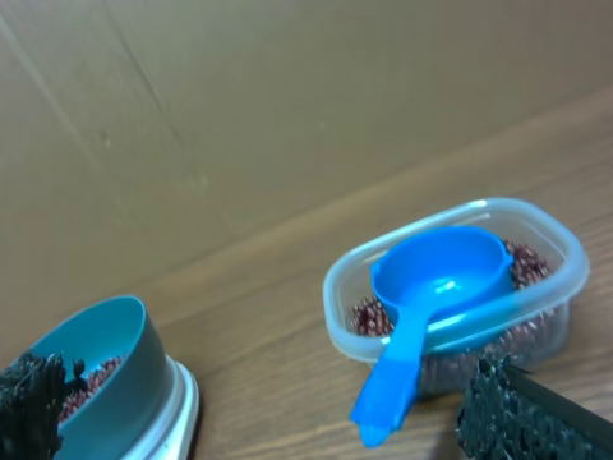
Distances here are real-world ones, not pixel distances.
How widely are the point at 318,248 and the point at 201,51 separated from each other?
29.9 centimetres

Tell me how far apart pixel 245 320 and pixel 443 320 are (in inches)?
10.32

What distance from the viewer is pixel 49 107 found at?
551 millimetres

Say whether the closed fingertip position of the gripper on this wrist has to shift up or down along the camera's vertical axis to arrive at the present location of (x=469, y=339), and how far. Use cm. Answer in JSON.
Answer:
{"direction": "down", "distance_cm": 2.6}

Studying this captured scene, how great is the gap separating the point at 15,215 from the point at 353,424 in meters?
0.612

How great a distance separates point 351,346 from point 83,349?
28.9cm

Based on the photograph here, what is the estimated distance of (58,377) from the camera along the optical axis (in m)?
0.088

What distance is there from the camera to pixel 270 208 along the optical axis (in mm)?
630

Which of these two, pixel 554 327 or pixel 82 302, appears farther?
pixel 82 302

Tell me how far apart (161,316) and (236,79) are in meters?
0.334

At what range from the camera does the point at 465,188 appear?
49.7 centimetres

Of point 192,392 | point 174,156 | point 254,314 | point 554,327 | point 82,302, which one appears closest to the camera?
point 554,327

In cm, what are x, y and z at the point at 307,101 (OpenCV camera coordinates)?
(0.0, -17.4, 56.4)

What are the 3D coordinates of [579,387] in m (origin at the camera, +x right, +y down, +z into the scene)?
(0.159, 0.092, 0.256)

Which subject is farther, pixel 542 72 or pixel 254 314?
pixel 542 72

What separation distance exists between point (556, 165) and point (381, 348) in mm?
336

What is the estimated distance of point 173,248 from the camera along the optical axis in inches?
25.68

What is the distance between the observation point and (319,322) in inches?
15.83

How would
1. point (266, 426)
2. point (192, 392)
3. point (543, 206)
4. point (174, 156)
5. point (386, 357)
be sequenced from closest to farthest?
1. point (386, 357)
2. point (266, 426)
3. point (192, 392)
4. point (543, 206)
5. point (174, 156)

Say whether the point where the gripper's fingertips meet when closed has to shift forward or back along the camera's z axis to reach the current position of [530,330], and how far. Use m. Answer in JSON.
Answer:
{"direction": "forward", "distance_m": 0.163}

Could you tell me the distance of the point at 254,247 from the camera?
0.602 m

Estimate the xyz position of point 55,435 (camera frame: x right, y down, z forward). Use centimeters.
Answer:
(-5.6, 4.6, 8.7)

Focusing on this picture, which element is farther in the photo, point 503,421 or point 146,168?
point 146,168

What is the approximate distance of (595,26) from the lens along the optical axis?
53.9cm

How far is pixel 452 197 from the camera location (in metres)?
0.493

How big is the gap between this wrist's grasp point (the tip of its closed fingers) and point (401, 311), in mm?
171

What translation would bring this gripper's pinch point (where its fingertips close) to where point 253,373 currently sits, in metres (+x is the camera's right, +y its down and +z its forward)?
(-0.040, 0.097, 0.283)
